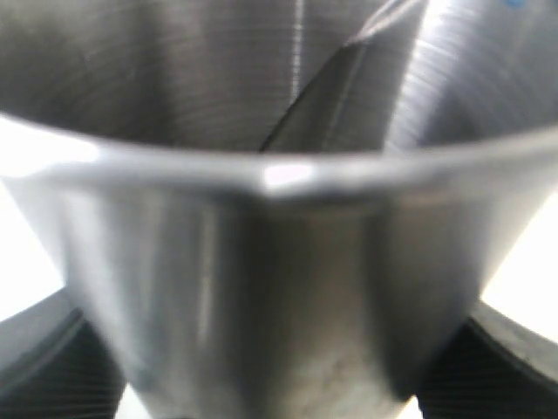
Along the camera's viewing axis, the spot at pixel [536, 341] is 7.4 centimetres out.
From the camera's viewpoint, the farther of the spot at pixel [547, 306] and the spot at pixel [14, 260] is the spot at pixel [14, 260].
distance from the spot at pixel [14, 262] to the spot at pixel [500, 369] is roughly 37.0 centimetres
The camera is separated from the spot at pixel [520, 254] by 27.6 centimetres.
